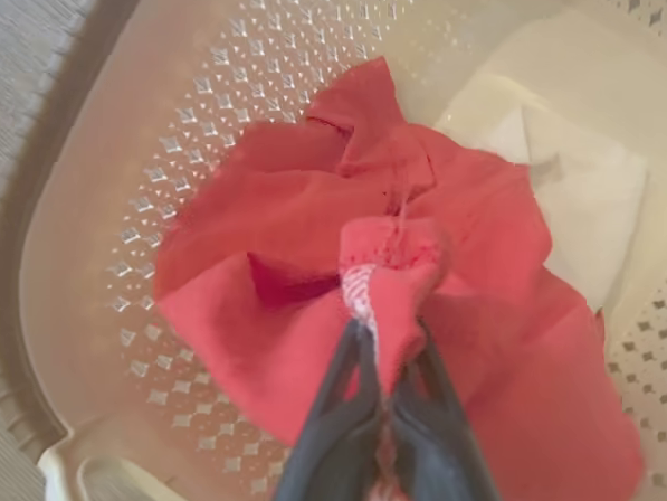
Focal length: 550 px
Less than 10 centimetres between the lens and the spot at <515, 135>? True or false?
false
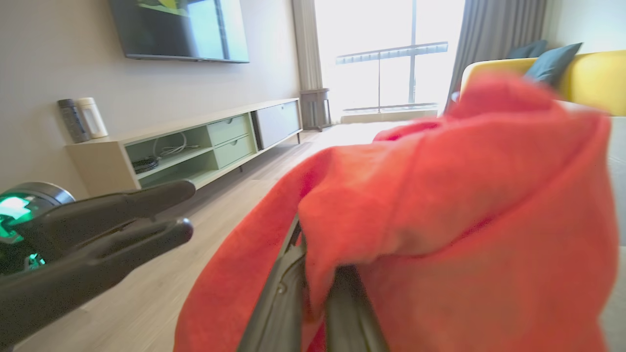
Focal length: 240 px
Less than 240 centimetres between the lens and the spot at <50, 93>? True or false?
true
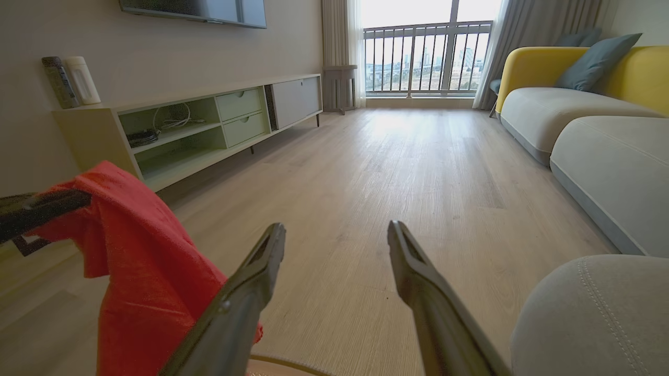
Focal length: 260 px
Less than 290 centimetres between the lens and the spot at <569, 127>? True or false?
true
